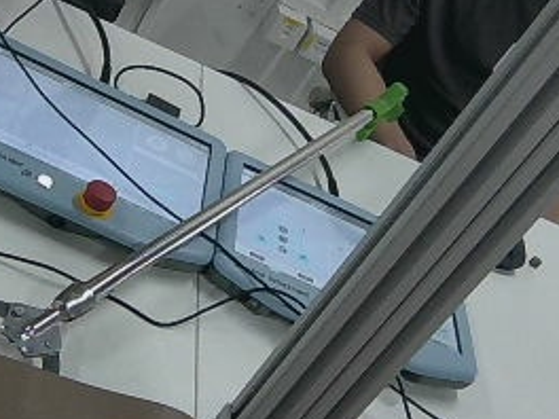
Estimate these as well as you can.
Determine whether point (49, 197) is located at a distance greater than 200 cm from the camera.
No
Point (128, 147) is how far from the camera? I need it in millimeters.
983
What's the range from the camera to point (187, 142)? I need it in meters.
1.045
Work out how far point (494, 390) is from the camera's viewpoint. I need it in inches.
41.8
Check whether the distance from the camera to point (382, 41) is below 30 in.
No
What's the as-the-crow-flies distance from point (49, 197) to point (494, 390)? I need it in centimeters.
51.4
